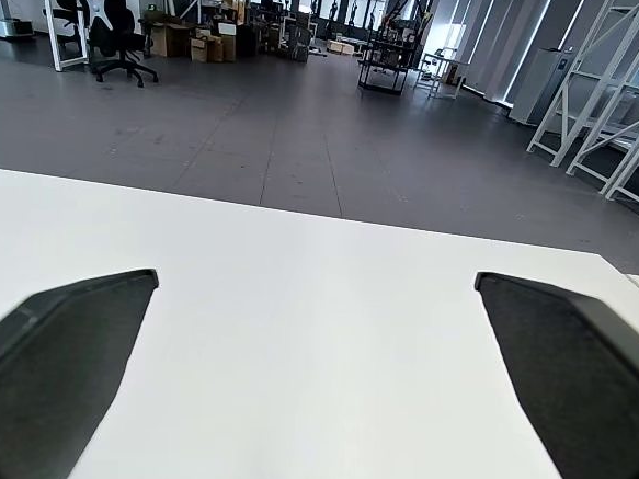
From this vantage point, how far off is the spot at <242, 308>?
250 millimetres
Along the viewing direction, how far away is the spot at <376, 303>?
285 millimetres
Distance of the spot at <100, 314> from the lens?
73 millimetres
